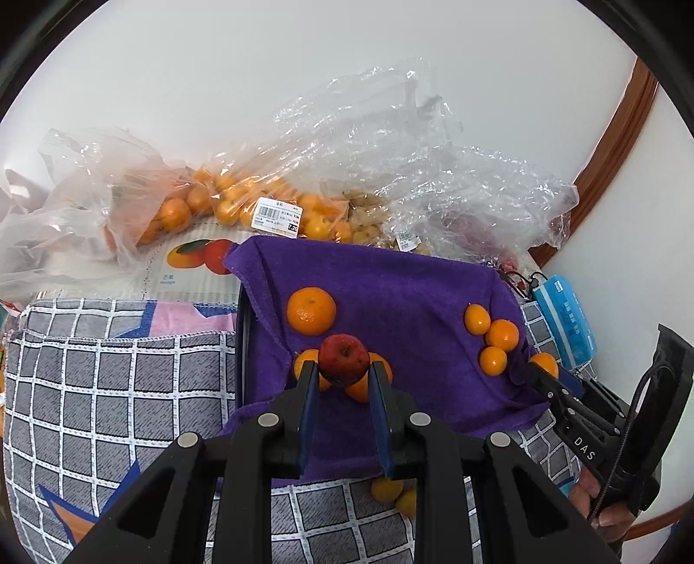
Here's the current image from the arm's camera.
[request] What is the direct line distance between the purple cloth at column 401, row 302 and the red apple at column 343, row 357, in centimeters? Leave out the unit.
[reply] 18.4
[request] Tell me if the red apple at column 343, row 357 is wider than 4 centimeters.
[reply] no
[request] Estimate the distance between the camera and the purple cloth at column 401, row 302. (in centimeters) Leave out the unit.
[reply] 28.7
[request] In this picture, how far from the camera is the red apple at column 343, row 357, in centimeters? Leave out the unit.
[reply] 11.6
